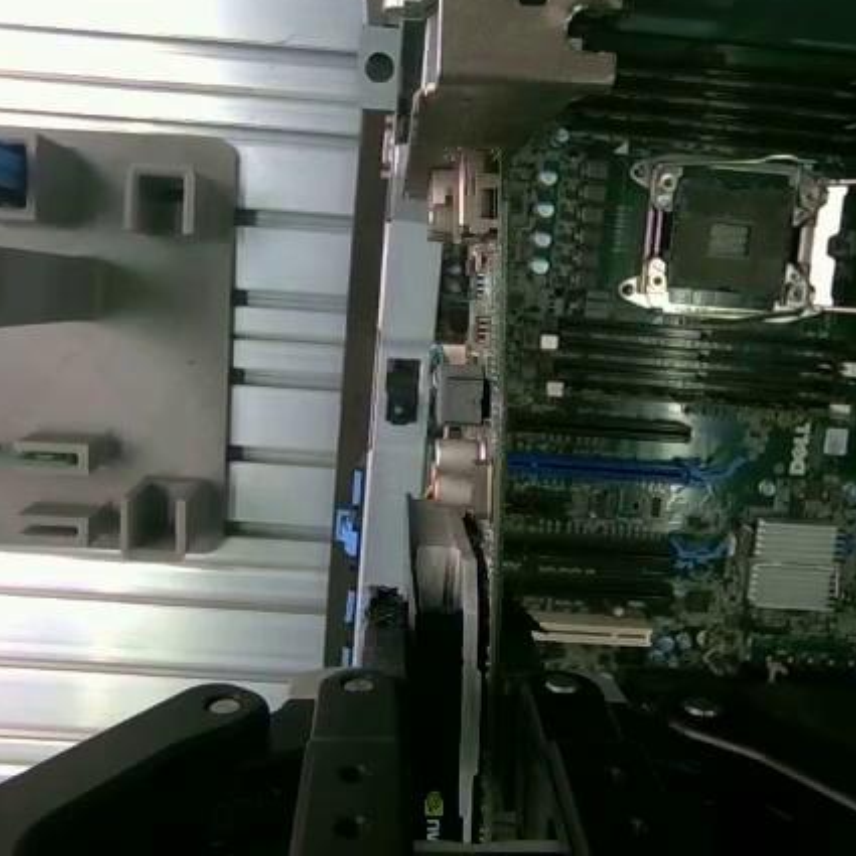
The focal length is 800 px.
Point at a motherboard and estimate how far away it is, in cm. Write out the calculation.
Location: (736, 291)
Edge pixels: (701, 667), (762, 54)
Size in pixels = sqrt((762 - 701)^2 + (667 - 54)^2) = 616 px
Physical size: about 30.3 cm
Depth = focal length * physical size / size in pixels = 800 * 30.3 / 616 = 39.4 cm
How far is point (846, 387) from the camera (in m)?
0.39
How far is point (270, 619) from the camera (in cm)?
41.4
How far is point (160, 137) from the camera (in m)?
0.39
